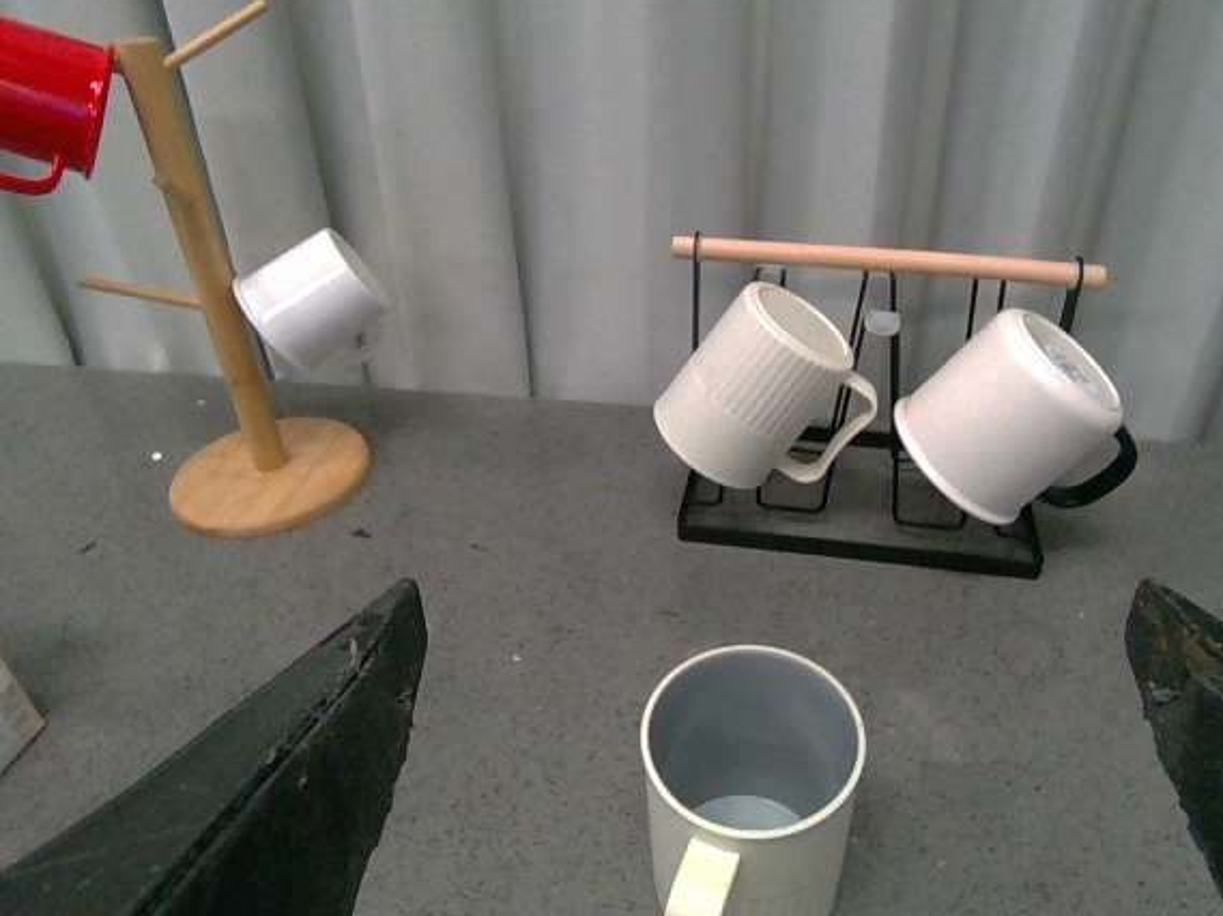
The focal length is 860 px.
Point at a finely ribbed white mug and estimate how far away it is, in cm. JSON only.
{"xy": [753, 385], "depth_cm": 46.9}
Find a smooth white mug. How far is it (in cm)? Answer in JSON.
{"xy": [1009, 416], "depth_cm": 44.0}
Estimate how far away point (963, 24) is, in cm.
56.4
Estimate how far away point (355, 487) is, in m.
0.592
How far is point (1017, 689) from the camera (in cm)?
44.6
